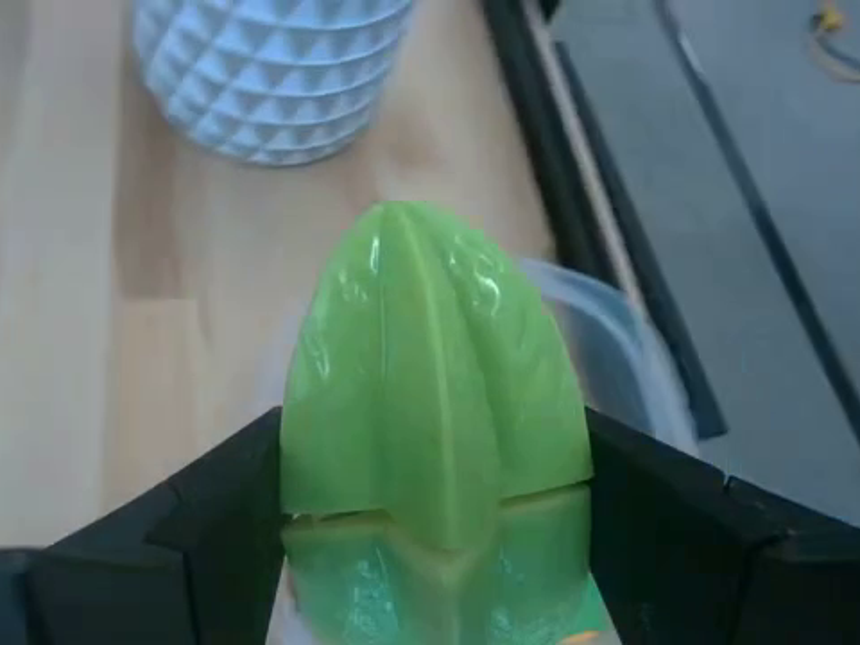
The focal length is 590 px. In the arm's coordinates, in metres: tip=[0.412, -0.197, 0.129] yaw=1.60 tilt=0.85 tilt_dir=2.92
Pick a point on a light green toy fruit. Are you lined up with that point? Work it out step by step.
Light green toy fruit: pixel (434, 421)
Going straight down, the gripper lands at: (427, 426)
Gap right in the picture ≈ -0.008 m
Gap up in the picture ≈ -0.007 m
Picture right, in the arm's axes = (cos(yaw), sin(yaw)) = (cos(1.60), sin(1.60)) = (-0.029, 1.000)
Picture up, in the arm's axes = (-sin(yaw), cos(yaw)) = (-1.000, -0.029)
Move = gap right · picture right + gap up · picture up = -0.008 · (-0.029, 1.000) + (-0.007) · (-1.000, -0.029) = (0.007, -0.008) m
Target = tip + move = (0.412, -0.197) + (0.007, -0.008) = (0.419, -0.205) m
Distance to move = √(0.007² + (-0.008)²) = 0.011 m
Lined up (within 0.02 m)? 0.011 < 0.02, so yes
